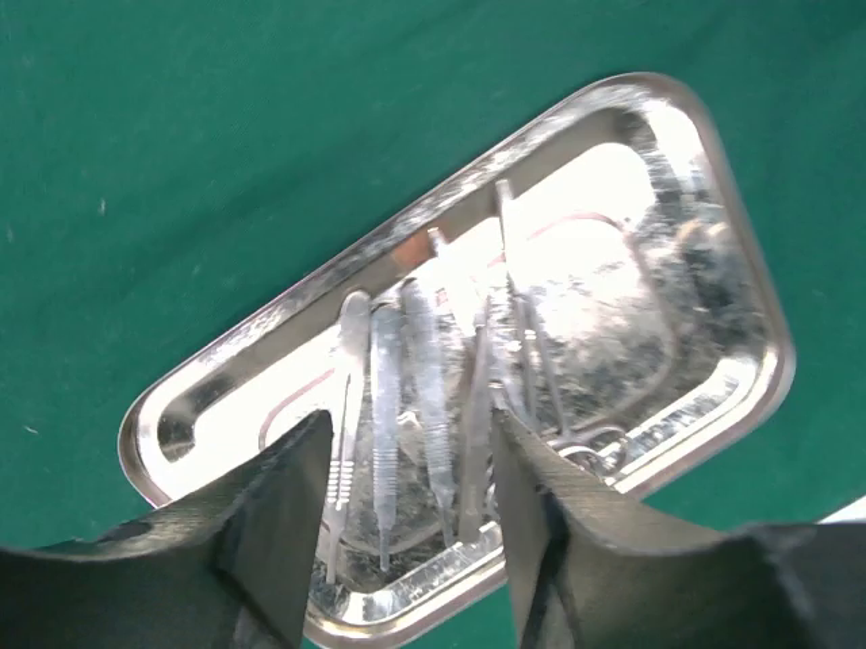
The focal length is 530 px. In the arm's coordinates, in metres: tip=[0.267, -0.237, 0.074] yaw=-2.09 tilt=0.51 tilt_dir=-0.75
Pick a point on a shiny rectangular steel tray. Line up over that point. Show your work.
Shiny rectangular steel tray: at (671, 352)
Spot straight below the gripper: (399, 342)
Error right in the picture: about 0.114 m
Error up in the picture: about -0.010 m
Picture right, in the arm's axes = (cos(yaw), sin(yaw)) = (cos(-2.09), sin(-2.09)) = (-0.496, -0.868)
Picture up, in the arm's axes = (-sin(yaw), cos(yaw)) = (0.868, -0.496)
Move = error right * picture right + error up * picture up = 0.114 * (-0.496, -0.868) + (-0.010) * (0.868, -0.496) = (-0.065, -0.094) m
Goal = tip + move = (0.267, -0.237) + (-0.065, -0.094) = (0.202, -0.331) m
Distance to move = sqrt((-0.065)^2 + (-0.094)^2) = 0.114 m
Lined up before moving (within 0.02 m)? 0.114 >= 0.02, so no
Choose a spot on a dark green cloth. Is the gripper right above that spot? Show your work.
Dark green cloth: at (199, 148)
Spot straight below the gripper: (399, 342)
Error right in the picture: about -0.063 m
Error up in the picture: about 0.070 m
Picture right, in the arm's axes = (cos(yaw), sin(yaw)) = (cos(-2.09), sin(-2.09)) = (-0.496, -0.868)
Picture up, in the arm's axes = (-sin(yaw), cos(yaw)) = (0.868, -0.496)
Move = error right * picture right + error up * picture up = -0.063 * (-0.496, -0.868) + 0.070 * (0.868, -0.496) = (0.092, 0.020) m
Goal = tip + move = (0.267, -0.237) + (0.092, 0.020) = (0.359, -0.217) m
Distance to move = sqrt(0.092^2 + 0.020^2) = 0.094 m
Lined up (within 0.02 m)? 0.094 >= 0.02, so no
